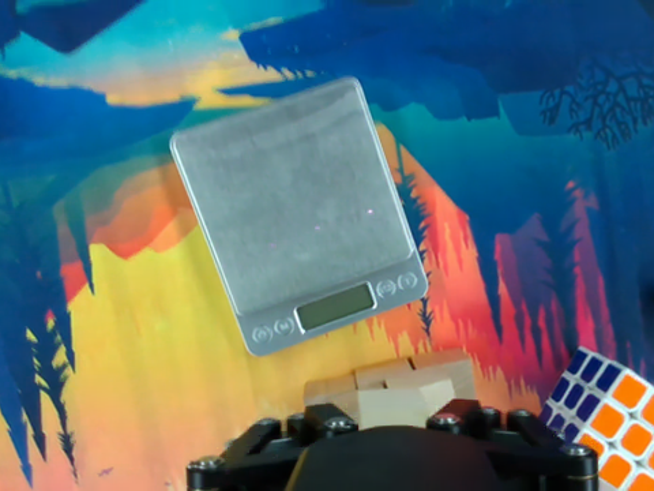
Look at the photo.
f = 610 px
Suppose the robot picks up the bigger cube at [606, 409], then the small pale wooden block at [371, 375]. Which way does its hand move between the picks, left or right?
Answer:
left
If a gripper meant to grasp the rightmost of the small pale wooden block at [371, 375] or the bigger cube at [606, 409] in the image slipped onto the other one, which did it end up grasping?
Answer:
the small pale wooden block
